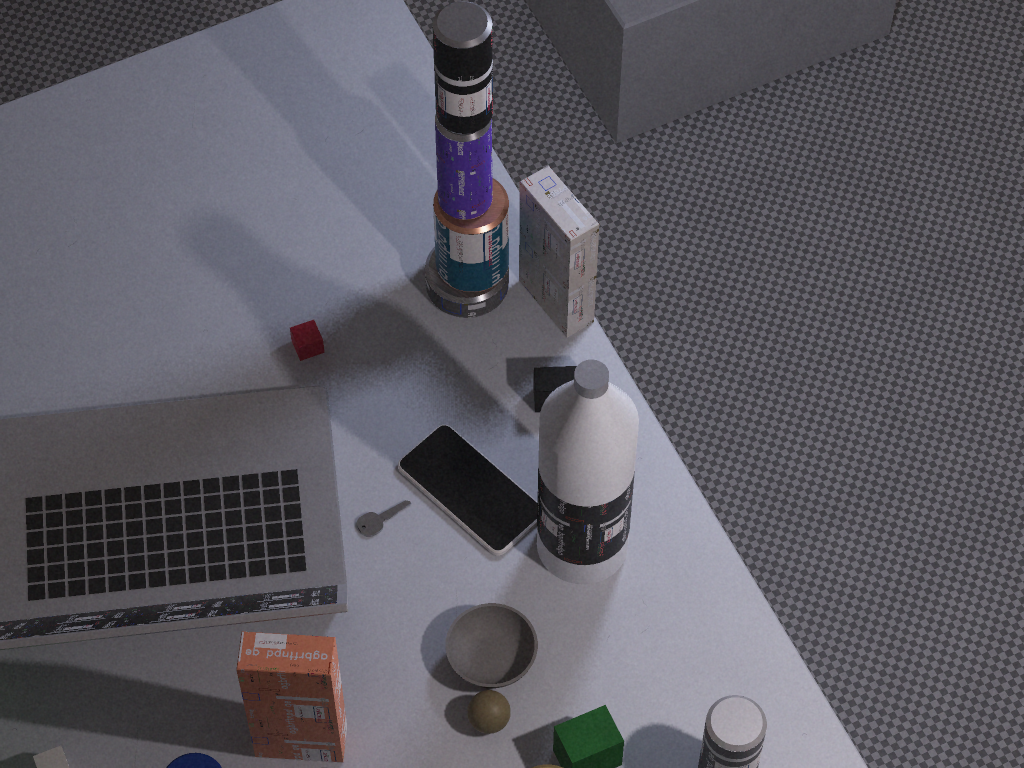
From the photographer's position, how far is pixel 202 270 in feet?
8.491

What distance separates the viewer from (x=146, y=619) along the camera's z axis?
2.219 meters

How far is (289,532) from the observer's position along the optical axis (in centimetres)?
241.6

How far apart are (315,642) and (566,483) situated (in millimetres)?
267

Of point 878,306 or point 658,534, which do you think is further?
point 878,306

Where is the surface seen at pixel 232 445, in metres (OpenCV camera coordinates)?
(-0.274, 0.060, 2.467)

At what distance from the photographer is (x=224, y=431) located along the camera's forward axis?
247.5 cm

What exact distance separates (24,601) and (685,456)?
1.136 metres

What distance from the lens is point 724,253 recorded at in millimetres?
3443

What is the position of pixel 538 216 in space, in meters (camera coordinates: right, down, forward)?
(0.026, -0.162, 2.439)

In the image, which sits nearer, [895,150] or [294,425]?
[294,425]

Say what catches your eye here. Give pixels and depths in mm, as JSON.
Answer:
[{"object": "ball", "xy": [489, 711], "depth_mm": 2292}, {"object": "bowl", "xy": [491, 645], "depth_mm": 2364}]

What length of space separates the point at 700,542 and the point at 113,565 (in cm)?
56.1

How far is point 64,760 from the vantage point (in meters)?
2.278

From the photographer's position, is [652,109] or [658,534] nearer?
[658,534]

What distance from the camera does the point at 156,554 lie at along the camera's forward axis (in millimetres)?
2403

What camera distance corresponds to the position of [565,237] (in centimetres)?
240.5

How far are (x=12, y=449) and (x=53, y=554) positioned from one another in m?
0.127
